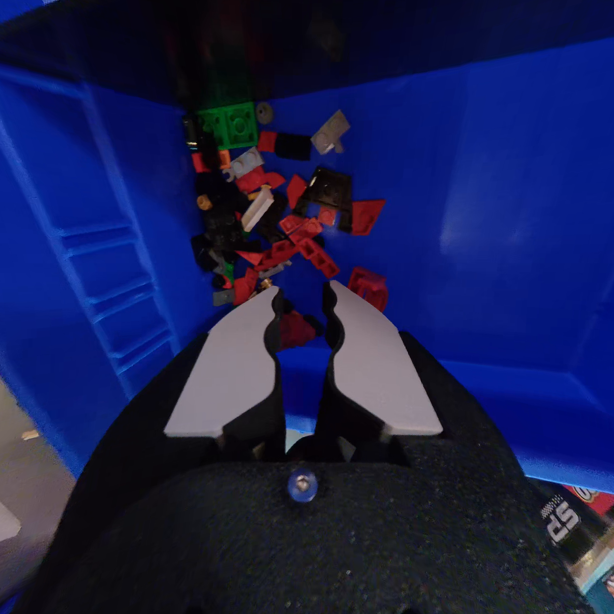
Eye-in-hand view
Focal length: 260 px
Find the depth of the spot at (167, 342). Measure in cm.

12.0 centimeters

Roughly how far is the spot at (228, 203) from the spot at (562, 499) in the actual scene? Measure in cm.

33.0 centimeters

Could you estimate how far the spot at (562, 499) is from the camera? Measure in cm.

20.7 centimeters

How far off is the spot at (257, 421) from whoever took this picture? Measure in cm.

6.9 centimeters

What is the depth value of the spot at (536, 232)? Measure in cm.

11.1 centimeters

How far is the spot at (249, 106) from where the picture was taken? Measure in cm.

11.1 centimeters

